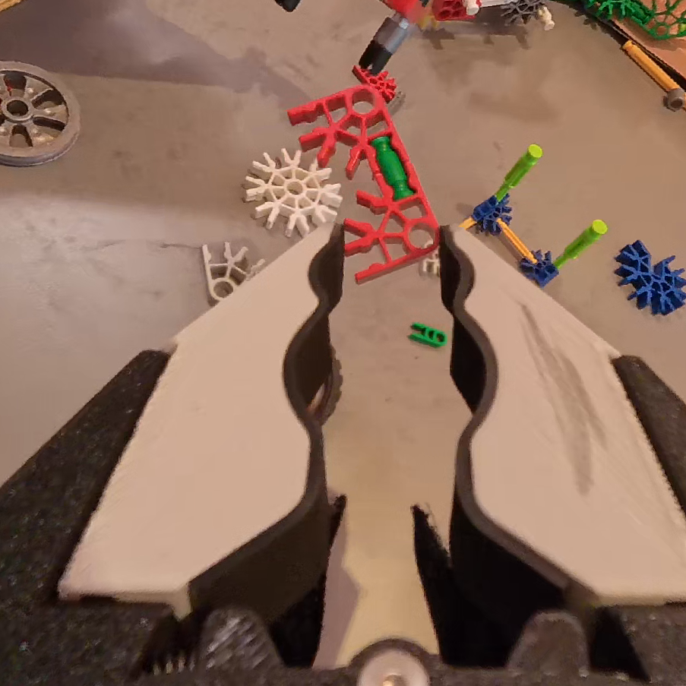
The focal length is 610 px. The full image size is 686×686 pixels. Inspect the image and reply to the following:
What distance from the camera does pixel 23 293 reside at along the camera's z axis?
204mm

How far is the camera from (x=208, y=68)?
0.838 ft

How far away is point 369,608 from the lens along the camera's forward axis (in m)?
0.196

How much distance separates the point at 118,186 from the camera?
8.87 inches

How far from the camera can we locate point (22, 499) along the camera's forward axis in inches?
3.03

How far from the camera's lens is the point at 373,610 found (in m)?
0.196

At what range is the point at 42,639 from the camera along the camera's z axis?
0.064 metres

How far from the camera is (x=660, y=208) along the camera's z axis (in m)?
0.300

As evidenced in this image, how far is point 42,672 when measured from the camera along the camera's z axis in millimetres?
61
